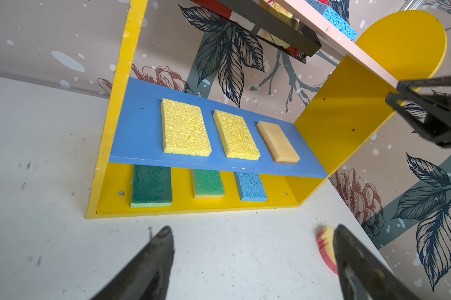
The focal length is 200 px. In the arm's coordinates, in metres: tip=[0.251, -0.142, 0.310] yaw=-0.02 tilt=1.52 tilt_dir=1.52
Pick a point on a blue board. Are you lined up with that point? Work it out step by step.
Blue board: at (137, 148)
Going straight down, the gripper lands: below the picture
Offset right in the picture ~ -0.104 m
Offset up in the picture ~ 0.175 m
Picture right, in the arm's axes = (cos(yaw), sin(yaw)) = (cos(-0.02), sin(-0.02)) = (1.000, -0.020)
Picture up, in the arm's axes = (-sin(yaw), cos(yaw)) = (0.020, 1.000)
Move = offset right * picture right + offset up * picture up = -0.104 * (1.000, -0.020) + 0.175 * (0.020, 1.000) = (-0.100, 0.177) m
New position = tip + move = (0.251, -0.142) + (-0.100, 0.177) = (0.151, 0.035) m
Length of the move = sqrt((-0.100)**2 + 0.177**2) = 0.203 m
Lined up (within 0.02 m)? 0.203 >= 0.02, so no
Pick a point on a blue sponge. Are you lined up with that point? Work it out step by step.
Blue sponge: at (248, 180)
Going straight down, the gripper lands: below the picture
Offset right in the picture ~ 0.142 m
Offset up in the picture ~ 0.326 m
Picture right, in the arm's axes = (cos(yaw), sin(yaw)) = (cos(-0.02), sin(-0.02)) = (1.000, -0.020)
Picture up, in the arm's axes = (-sin(yaw), cos(yaw)) = (0.020, 1.000)
Move = offset right * picture right + offset up * picture up = 0.142 * (1.000, -0.020) + 0.326 * (0.020, 1.000) = (0.149, 0.323) m
New position = tip + move = (0.251, -0.142) + (0.149, 0.323) = (0.400, 0.181) m
Length of the move = sqrt(0.149**2 + 0.323**2) = 0.356 m
Lined up (within 0.02 m)? 0.356 >= 0.02, so no
